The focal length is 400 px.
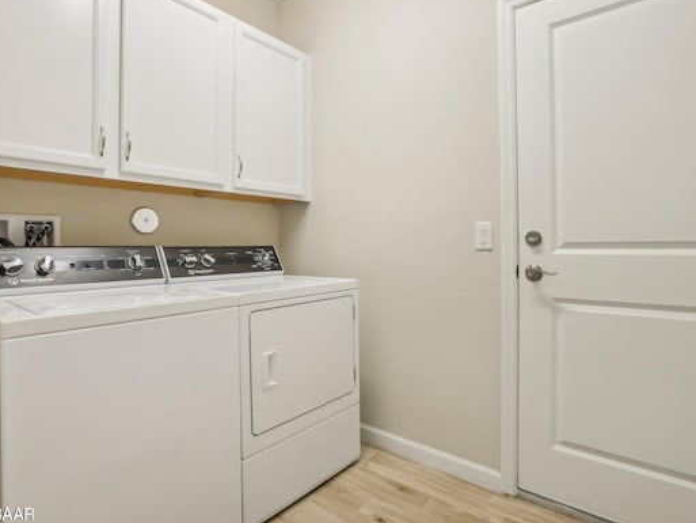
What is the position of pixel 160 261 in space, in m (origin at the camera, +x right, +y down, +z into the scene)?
(-0.81, 0.00, 1.78)

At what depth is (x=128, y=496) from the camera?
1177 mm

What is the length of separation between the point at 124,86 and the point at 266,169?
2.44 feet

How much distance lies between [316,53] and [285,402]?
193cm

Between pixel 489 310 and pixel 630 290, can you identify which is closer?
pixel 630 290

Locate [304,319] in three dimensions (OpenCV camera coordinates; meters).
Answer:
(-0.18, 0.24, 1.70)

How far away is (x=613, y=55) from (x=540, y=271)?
2.68ft

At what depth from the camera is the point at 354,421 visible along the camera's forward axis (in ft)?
6.42

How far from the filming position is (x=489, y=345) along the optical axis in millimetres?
1735

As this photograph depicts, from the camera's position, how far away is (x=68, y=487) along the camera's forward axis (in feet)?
3.51

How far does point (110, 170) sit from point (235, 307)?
30.0 inches

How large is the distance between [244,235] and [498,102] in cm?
155

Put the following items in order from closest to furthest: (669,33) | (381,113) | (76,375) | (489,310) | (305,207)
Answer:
1. (76,375)
2. (669,33)
3. (489,310)
4. (381,113)
5. (305,207)

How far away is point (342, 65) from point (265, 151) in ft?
2.15

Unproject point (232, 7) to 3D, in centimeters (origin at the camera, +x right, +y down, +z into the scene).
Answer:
(-66, -146, 230)

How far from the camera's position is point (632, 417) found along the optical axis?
141cm

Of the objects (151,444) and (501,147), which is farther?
(501,147)

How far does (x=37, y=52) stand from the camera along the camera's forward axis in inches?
54.9

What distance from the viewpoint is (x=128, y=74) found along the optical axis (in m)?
1.60

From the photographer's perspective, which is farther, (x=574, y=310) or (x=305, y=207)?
(x=305, y=207)

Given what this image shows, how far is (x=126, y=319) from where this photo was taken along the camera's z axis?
1.17 metres

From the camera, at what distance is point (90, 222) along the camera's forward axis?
5.91 ft

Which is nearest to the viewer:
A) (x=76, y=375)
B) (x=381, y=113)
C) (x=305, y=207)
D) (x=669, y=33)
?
(x=76, y=375)
